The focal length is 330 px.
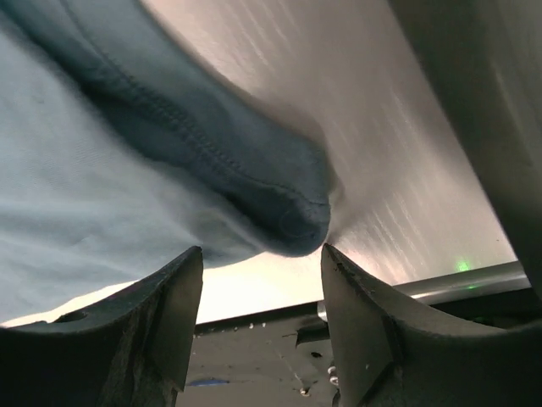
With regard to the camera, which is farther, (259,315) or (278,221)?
(259,315)

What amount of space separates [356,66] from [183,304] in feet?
0.304

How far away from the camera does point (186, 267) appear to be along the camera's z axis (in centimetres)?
11.5

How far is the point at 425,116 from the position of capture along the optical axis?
103 millimetres

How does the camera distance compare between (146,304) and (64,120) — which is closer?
(146,304)

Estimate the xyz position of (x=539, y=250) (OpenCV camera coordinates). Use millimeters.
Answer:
(102, 17, 124)

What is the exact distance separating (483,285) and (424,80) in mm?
96

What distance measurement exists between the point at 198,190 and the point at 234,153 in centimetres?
2.2

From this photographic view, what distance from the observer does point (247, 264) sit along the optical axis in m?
0.172

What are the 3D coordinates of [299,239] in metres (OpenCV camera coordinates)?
(0.012, 0.014, 0.143)

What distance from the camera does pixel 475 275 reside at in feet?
0.460

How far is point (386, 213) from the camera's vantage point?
131 millimetres

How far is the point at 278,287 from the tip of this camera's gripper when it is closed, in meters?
0.040

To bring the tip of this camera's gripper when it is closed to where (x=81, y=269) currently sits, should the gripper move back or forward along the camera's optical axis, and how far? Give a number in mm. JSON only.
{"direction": "forward", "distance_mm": 41}

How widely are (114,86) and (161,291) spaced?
0.249 ft

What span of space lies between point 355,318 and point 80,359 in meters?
0.068

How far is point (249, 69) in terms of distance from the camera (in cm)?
10.6

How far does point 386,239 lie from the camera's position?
14.0cm

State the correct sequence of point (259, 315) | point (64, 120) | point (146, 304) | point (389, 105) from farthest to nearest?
point (259, 315), point (64, 120), point (389, 105), point (146, 304)

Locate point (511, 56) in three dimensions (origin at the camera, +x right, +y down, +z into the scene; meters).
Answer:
(0.064, -0.040, 0.087)

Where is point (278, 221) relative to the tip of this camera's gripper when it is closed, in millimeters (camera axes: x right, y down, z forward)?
(7, -14, -9)

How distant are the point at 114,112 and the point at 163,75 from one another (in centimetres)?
2.6

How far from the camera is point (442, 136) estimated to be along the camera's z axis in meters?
0.106

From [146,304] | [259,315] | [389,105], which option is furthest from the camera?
[259,315]

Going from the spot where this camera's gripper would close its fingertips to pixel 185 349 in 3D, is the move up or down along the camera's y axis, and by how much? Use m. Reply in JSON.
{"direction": "down", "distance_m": 0.030}

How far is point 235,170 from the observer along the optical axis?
5.12 inches
